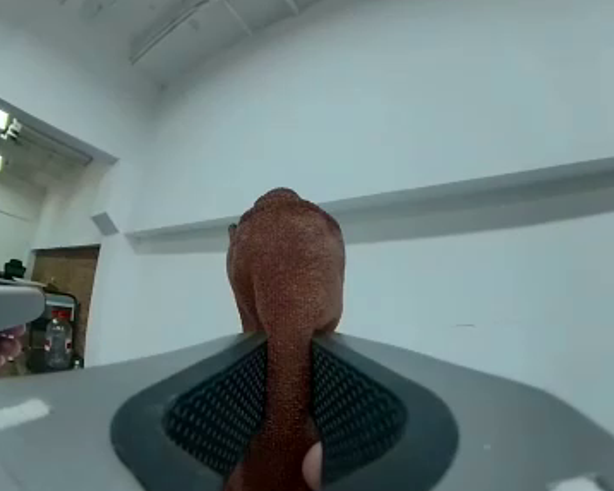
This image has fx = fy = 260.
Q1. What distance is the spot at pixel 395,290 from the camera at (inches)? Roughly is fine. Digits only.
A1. 39

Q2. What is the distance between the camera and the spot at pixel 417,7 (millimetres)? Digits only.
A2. 1003

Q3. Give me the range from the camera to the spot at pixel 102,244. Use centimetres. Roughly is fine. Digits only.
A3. 191

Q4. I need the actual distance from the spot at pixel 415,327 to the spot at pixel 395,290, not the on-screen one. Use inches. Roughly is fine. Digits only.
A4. 6

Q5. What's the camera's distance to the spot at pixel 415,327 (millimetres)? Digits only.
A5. 930

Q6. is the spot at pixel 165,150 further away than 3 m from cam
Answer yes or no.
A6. No.

